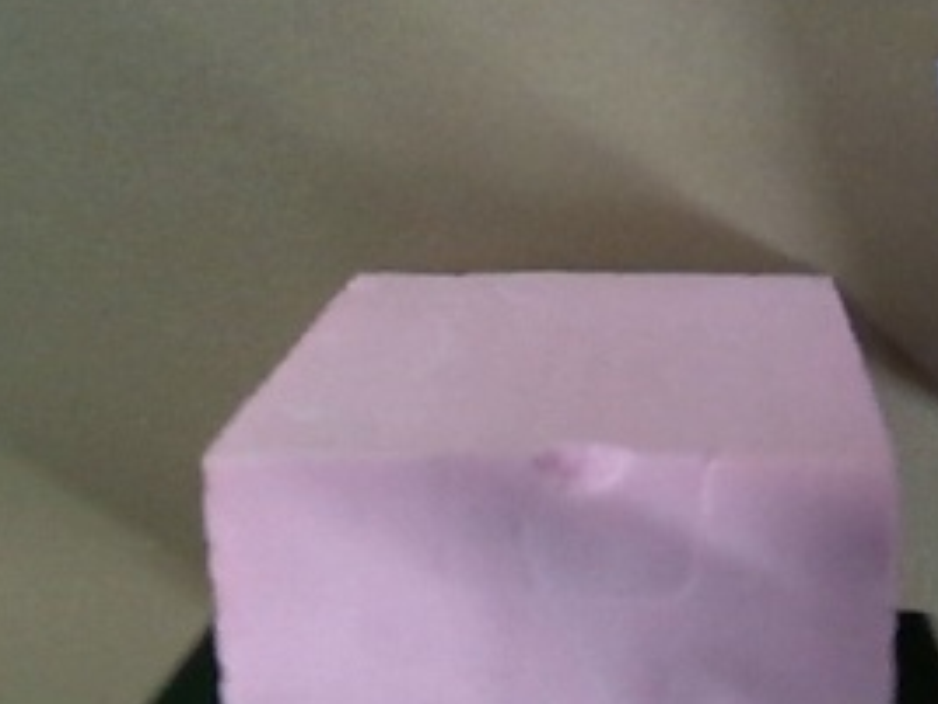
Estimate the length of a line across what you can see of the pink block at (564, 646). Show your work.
True size ≈ 6.1 cm
Endpoints: (218, 646), (887, 646)
Apparent size = 887 - 218 = 669 px
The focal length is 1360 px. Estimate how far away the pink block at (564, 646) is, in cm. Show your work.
Depth = focal length · true size / apparent size = 1360 · 6.1 / 669 = 12.4 cm
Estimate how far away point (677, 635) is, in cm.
12.2
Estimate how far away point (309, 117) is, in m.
0.173
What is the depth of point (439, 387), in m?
0.136
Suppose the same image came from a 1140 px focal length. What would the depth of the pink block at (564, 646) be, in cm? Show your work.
Depth = focal length · true size / apparent size = 1140 · 6.1 / 669 = 10.4 cm
